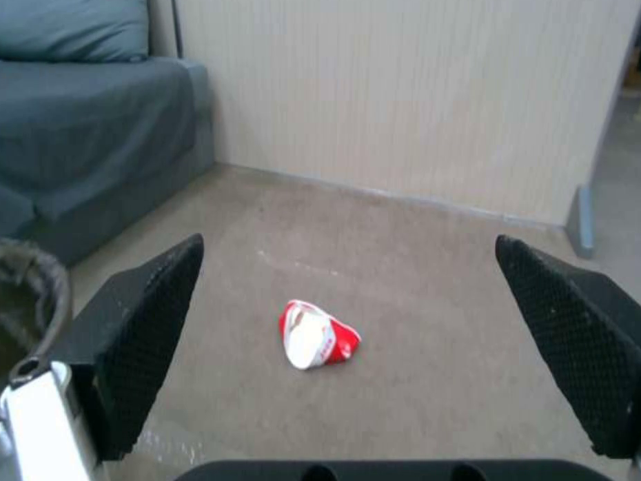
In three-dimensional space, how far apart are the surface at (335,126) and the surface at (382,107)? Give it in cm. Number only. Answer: 16.7
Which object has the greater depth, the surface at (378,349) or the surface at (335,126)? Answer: surface at (335,126)
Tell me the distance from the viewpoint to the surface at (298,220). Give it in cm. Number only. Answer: 104.0
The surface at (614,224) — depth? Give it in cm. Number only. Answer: 107.4
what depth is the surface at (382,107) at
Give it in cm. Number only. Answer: 108.6
